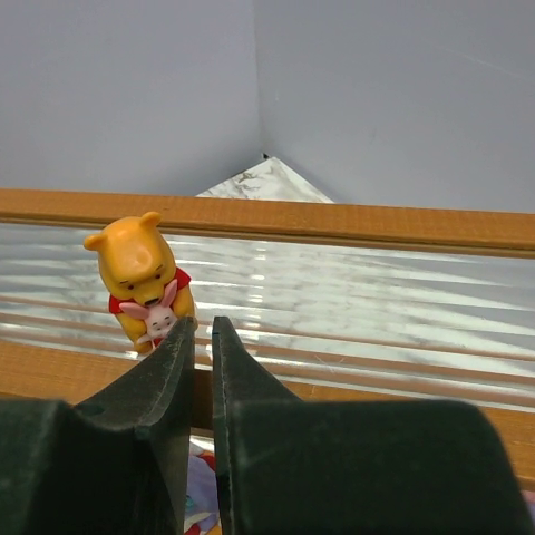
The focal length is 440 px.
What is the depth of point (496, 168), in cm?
38.6
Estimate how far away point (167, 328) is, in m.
0.145
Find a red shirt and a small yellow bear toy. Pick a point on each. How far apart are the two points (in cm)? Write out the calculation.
Red shirt: pixel (182, 278), depth ≈ 14.8 cm
Small yellow bear toy: pixel (145, 283), depth ≈ 13.5 cm
Gap in the image plane ≈ 1.0 cm
Depth gap = 14.8 - 13.5 = 1.3 cm
Straight-line distance = √(gap in the image plane² + depth gap²) = √(1.0² + 1.3²) = 1.6 cm
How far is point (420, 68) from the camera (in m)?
0.404
